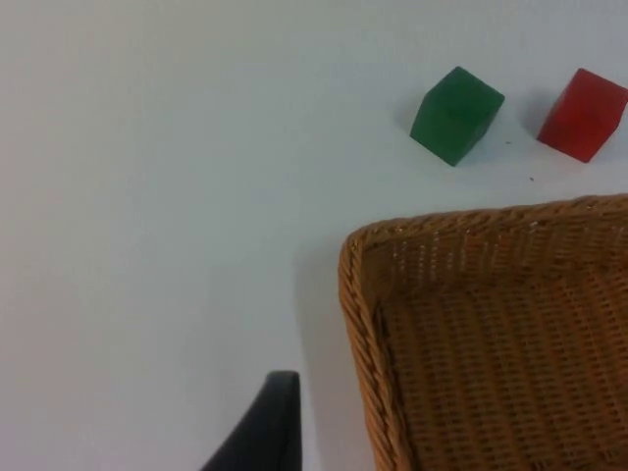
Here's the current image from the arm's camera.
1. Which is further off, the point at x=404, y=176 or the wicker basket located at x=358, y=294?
The point at x=404, y=176.
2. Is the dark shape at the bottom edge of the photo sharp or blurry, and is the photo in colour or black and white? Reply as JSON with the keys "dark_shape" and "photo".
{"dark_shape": "blurry", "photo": "colour"}
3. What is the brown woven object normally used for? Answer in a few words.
Holding or carrying things
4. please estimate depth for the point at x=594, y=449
15.5 inches.
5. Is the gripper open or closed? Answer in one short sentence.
It can't be told for sure, as only one dark, blurry part that may belong to the gripper is in view.
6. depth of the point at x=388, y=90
21.5 inches.
